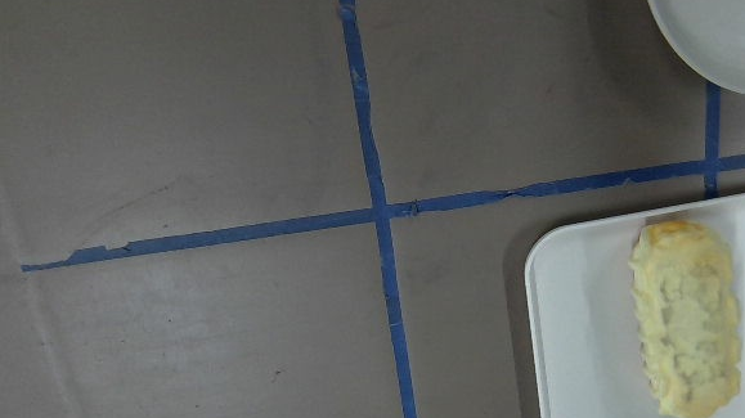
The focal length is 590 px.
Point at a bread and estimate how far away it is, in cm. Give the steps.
Location: (682, 260)
Edge pixels: (639, 327), (737, 314)
Size in pixels = sqrt((737 - 639)**2 + (327 - 314)**2) = 99 px
Actual size ~ 6.7 cm
Distance = focal length * actual size / size in pixels = 590 * 6.7 / 99 = 39.9 cm
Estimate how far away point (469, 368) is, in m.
0.457
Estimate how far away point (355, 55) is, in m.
0.383
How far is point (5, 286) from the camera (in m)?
0.410
